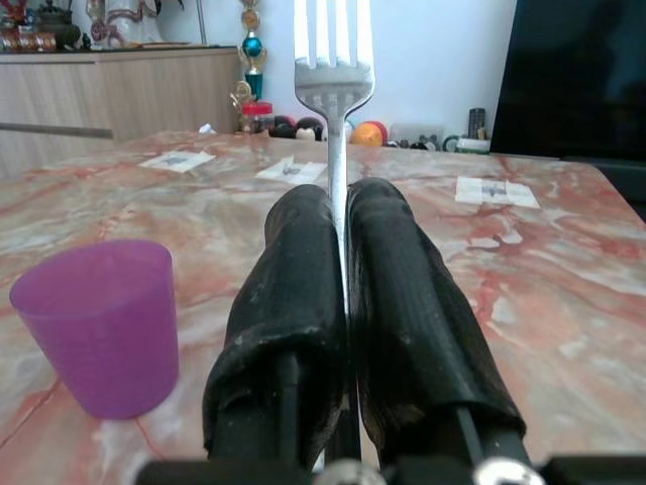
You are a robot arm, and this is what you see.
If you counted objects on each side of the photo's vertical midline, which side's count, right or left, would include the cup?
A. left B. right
A
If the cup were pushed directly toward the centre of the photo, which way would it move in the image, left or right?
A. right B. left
A
